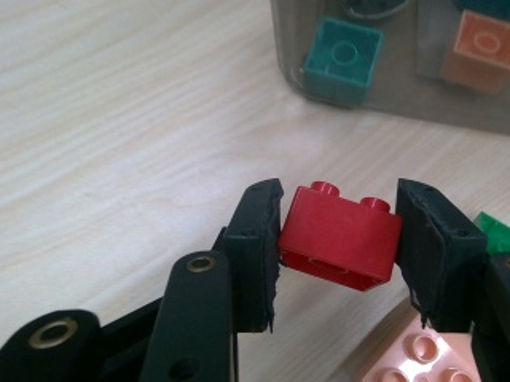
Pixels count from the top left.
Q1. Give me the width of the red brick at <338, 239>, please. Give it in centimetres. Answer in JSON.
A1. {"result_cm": 3}

